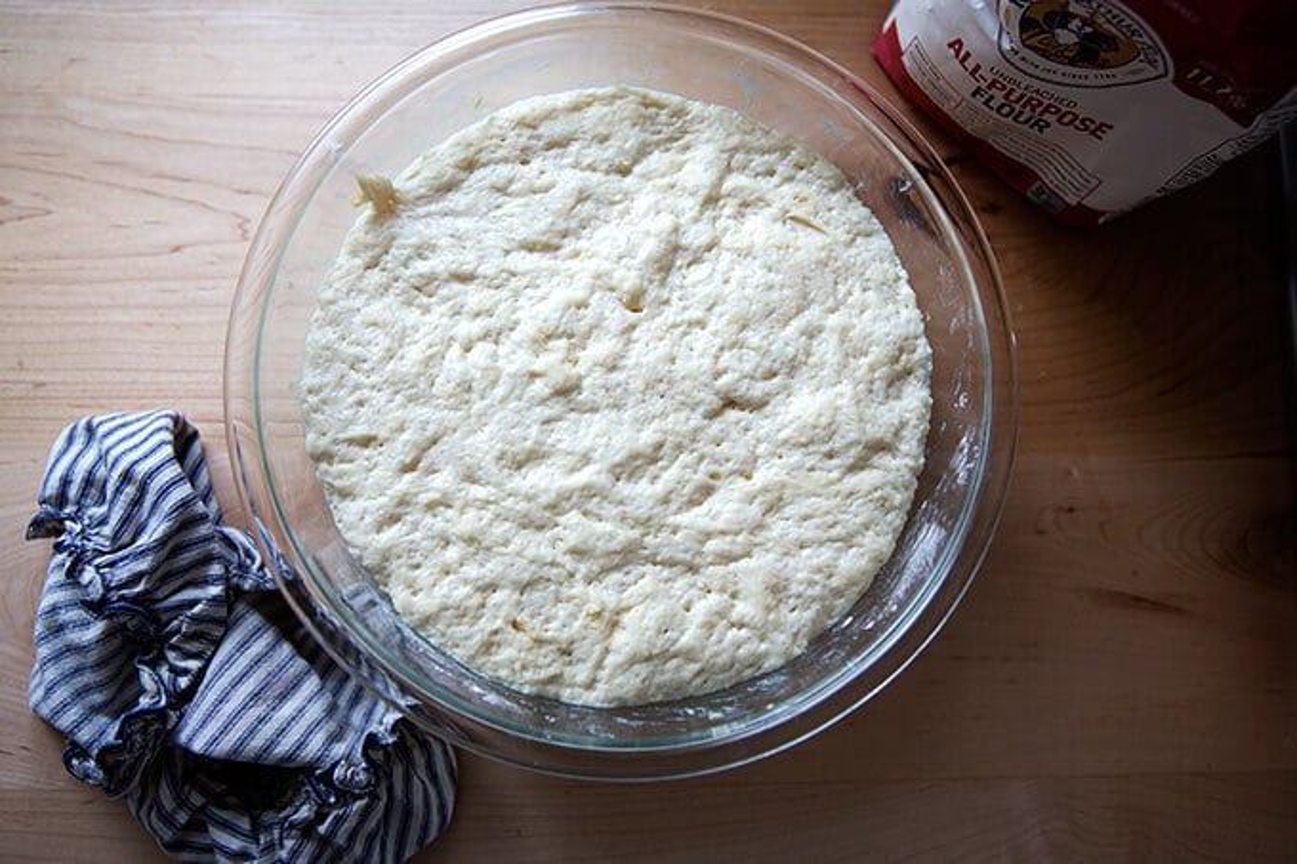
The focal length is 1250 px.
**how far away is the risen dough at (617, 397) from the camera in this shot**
about 43.0 cm

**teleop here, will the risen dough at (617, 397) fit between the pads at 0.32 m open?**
yes

